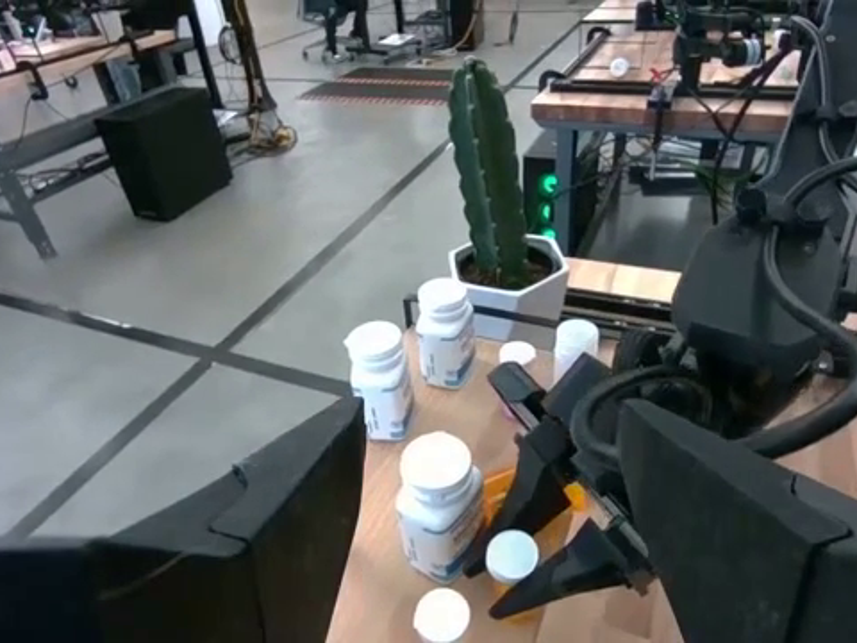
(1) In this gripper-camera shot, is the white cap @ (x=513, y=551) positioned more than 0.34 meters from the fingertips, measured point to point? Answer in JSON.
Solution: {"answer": false}
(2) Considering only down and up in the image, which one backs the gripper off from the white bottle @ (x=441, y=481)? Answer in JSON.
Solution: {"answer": "up"}
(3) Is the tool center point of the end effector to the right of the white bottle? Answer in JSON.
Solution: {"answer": true}
